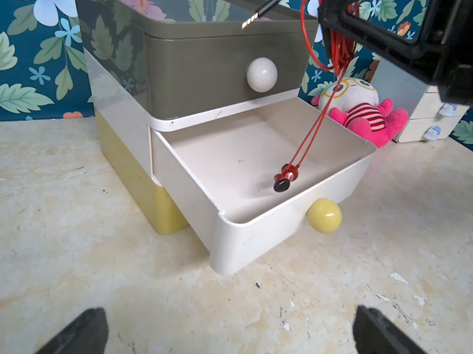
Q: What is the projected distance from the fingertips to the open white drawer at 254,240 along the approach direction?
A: Looks like 9 centimeters.
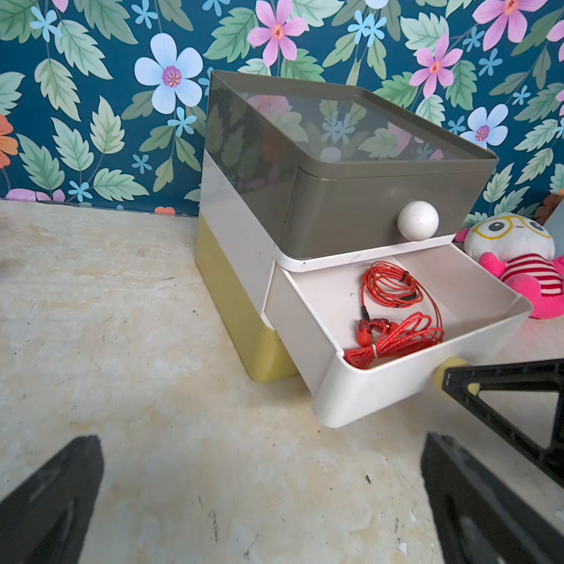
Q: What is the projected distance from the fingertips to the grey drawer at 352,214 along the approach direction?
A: Looks like 17 centimeters.
